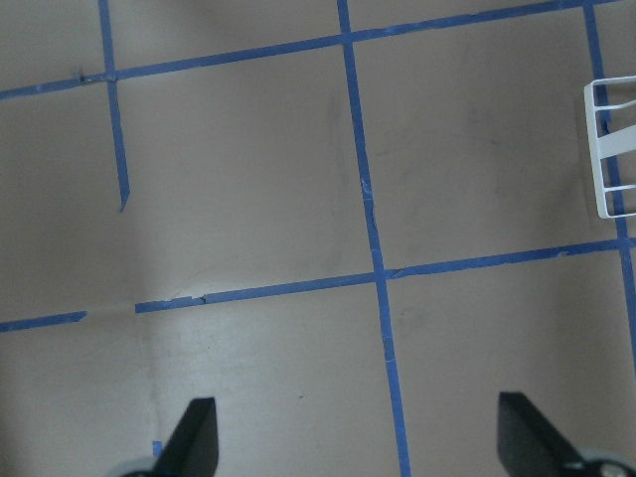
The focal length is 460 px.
The spot at (x=101, y=105) has a depth from the camera of 474 mm.
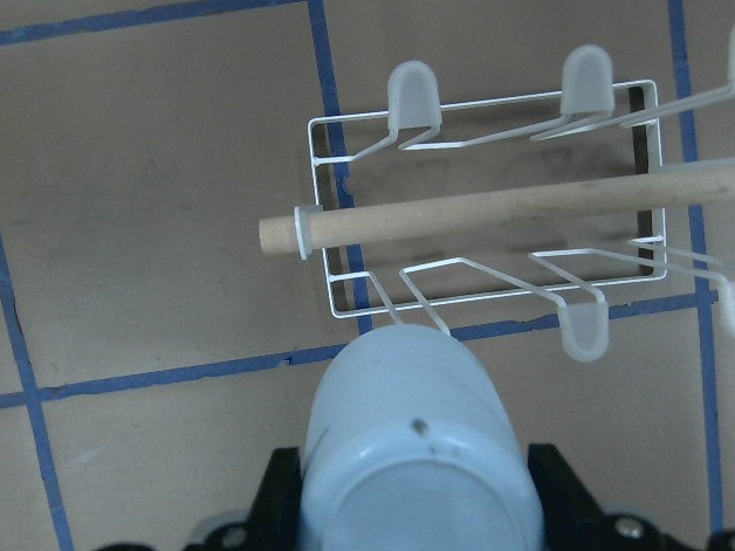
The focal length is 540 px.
The spot at (x=242, y=96) has a depth from the camera of 360 mm.
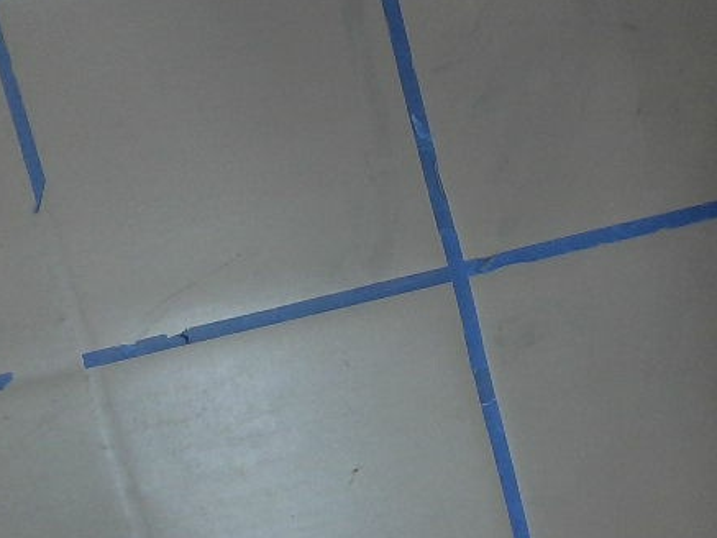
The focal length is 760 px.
The spot at (x=456, y=338) has a depth from the camera of 468 mm.
